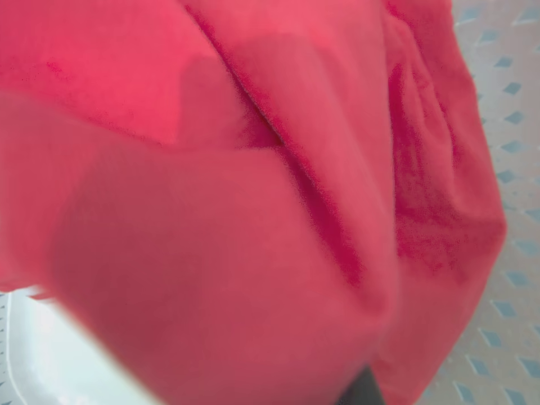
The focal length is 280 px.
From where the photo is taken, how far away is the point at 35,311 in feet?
0.426

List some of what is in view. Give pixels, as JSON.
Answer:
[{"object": "red clothing", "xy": [225, 186]}]

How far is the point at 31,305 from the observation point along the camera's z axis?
12.8 centimetres

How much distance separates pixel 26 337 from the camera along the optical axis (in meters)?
0.128

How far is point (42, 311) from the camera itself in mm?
133

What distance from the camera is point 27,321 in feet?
0.417

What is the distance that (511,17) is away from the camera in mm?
90

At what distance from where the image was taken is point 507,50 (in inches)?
3.87

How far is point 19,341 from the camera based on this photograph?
0.411 ft
